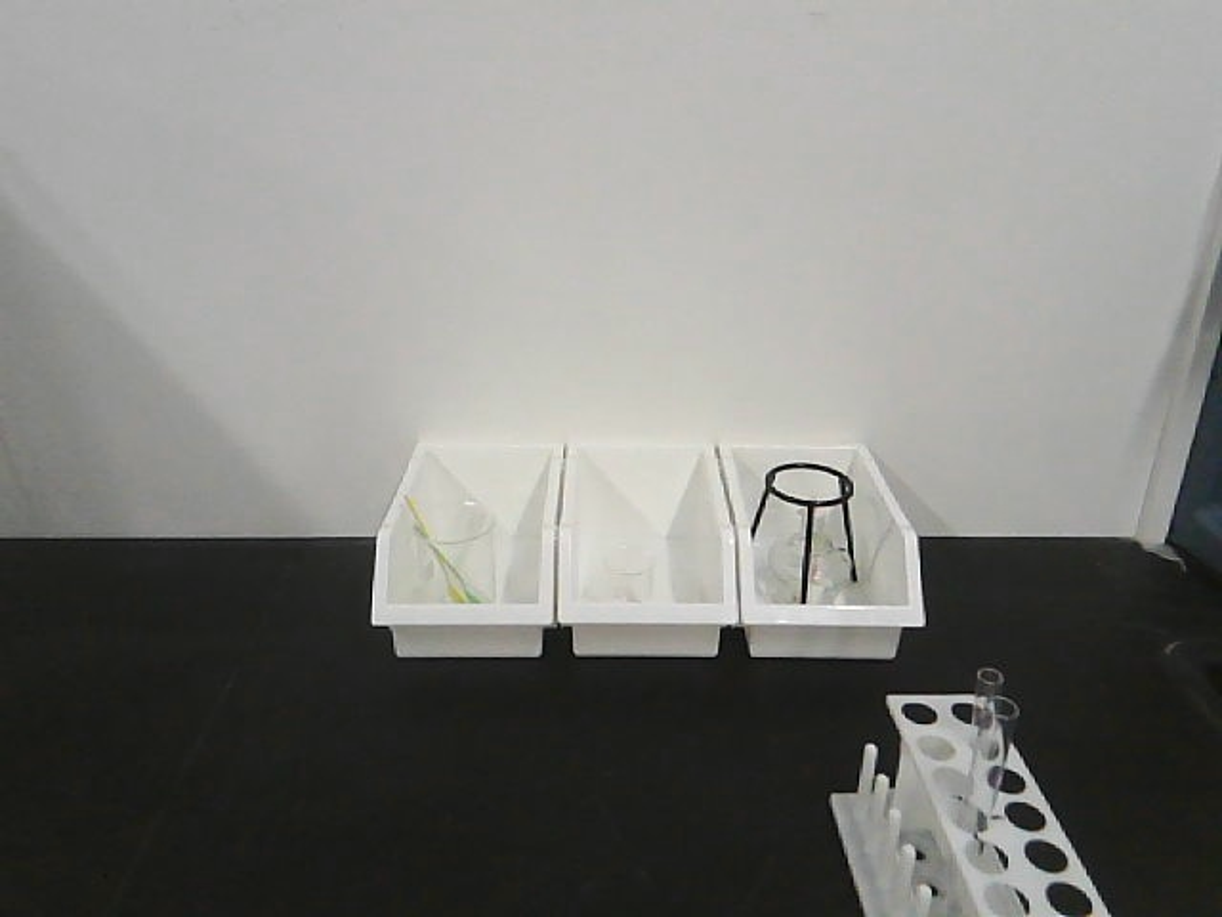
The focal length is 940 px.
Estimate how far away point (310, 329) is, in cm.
94.5
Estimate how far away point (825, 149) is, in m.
0.877
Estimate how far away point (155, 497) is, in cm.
103.0
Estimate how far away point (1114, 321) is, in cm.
94.9
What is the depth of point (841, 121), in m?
0.869
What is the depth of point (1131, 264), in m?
0.922
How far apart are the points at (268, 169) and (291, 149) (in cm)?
3.1
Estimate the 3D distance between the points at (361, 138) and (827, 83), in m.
0.432
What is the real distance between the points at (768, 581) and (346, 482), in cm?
46.0
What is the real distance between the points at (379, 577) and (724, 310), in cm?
42.1
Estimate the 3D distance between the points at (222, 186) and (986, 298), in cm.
75.6
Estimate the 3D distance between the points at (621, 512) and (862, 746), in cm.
42.3
